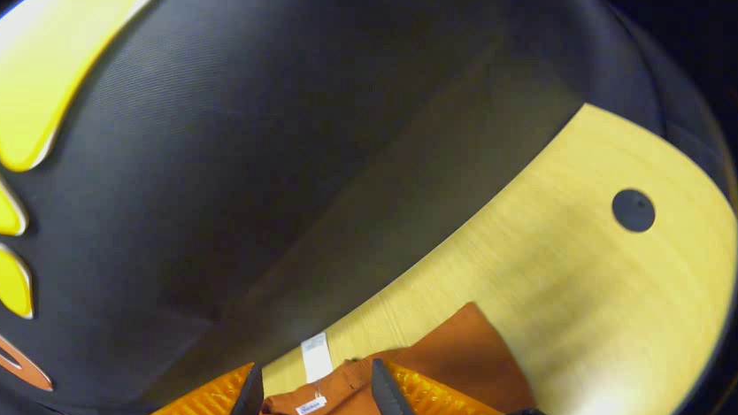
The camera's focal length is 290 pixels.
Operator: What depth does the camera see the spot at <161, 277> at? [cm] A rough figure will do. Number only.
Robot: 16
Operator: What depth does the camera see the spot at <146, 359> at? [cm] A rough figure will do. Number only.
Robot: 20
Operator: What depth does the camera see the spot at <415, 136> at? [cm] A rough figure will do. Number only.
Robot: 20
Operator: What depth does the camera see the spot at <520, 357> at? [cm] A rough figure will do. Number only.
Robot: 20
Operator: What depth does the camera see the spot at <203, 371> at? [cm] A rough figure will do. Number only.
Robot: 27
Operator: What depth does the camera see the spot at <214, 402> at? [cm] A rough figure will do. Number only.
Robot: 8
